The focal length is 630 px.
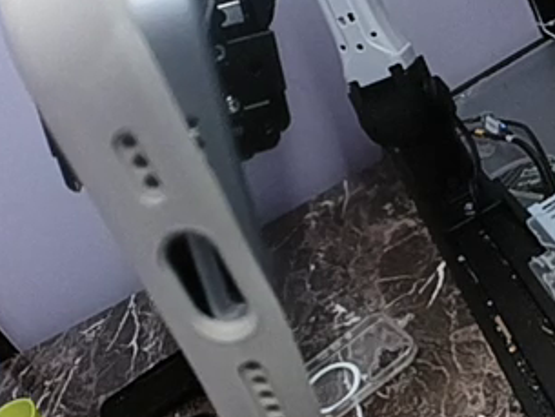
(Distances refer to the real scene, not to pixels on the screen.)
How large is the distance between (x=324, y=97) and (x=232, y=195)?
2.592ft

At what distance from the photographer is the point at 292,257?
721 mm

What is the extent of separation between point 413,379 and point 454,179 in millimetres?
230

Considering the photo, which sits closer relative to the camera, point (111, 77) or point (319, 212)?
point (111, 77)

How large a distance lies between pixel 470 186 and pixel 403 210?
0.294 ft

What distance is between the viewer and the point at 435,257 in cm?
57.3

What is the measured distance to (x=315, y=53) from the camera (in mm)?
805

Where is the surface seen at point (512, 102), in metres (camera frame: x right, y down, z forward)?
(0.286, -0.125, 0.715)

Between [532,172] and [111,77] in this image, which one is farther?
[532,172]

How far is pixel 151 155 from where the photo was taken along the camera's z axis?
0.055 metres

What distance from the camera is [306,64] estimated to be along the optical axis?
31.93 inches

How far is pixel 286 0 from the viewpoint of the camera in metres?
0.769

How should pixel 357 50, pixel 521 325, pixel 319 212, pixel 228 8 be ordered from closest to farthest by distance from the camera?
pixel 228 8 < pixel 521 325 < pixel 357 50 < pixel 319 212

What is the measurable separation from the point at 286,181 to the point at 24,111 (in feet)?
1.285

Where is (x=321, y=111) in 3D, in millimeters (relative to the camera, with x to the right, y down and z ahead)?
(59, -131, 841)

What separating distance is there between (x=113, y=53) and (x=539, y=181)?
1.901 feet

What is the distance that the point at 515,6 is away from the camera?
78.9 cm

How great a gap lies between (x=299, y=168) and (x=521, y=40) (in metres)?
0.366

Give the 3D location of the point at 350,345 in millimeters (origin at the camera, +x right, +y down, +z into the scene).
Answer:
(62, 120, 539)

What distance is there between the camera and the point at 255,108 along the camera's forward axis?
0.244 meters

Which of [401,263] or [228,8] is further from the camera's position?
[401,263]

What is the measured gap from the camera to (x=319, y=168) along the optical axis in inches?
34.70

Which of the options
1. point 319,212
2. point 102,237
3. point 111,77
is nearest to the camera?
point 111,77
